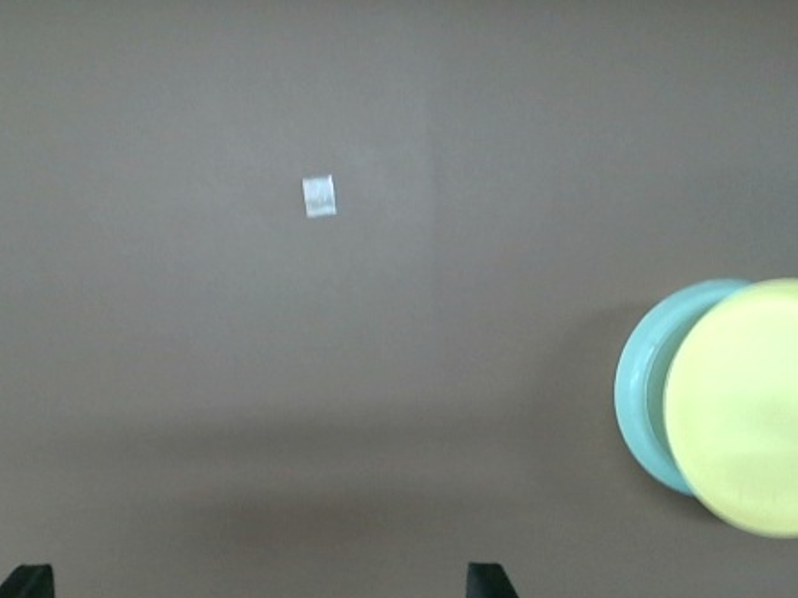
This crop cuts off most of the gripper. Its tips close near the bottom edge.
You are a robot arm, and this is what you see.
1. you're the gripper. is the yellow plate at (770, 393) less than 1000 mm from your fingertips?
Yep
